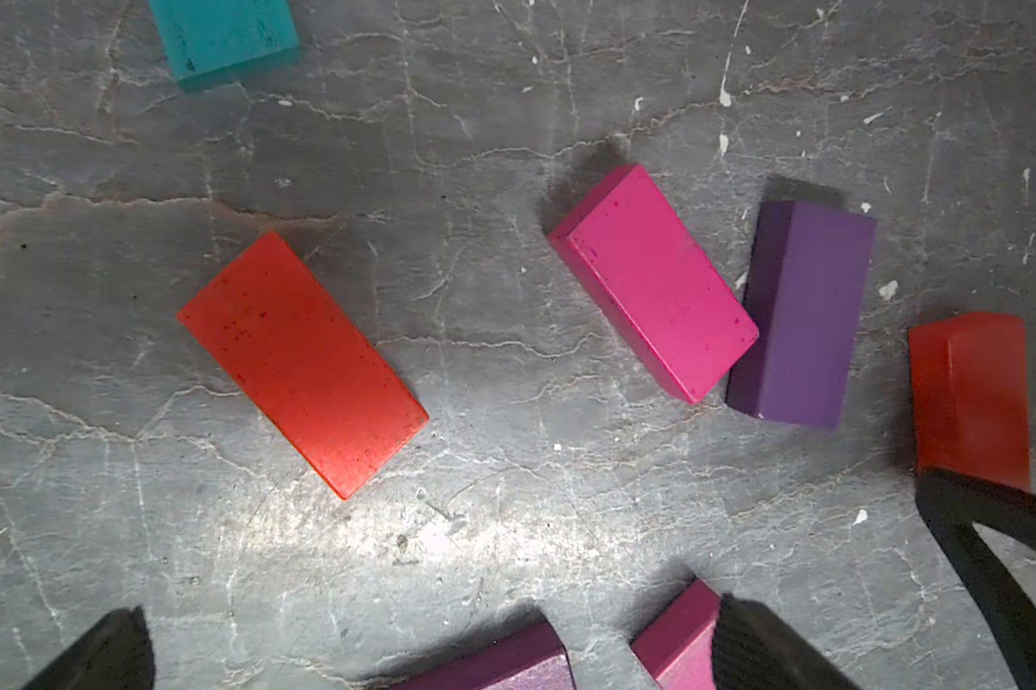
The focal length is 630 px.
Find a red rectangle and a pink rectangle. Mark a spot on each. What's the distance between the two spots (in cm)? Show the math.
Red rectangle: pixel (266, 318), depth: about 15.0 cm
Pink rectangle: pixel (632, 253), depth: about 16.8 cm
Difference across the image: about 9.5 cm
Depth difference = 16.8 - 15.0 = 1.8 cm
Distance = sqrt(difference across the image^2 + depth difference^2) = sqrt(9.5^2 + 1.8^2) = 9.7 cm
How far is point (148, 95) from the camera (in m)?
0.153
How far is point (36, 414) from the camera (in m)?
0.155
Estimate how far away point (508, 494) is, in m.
0.183
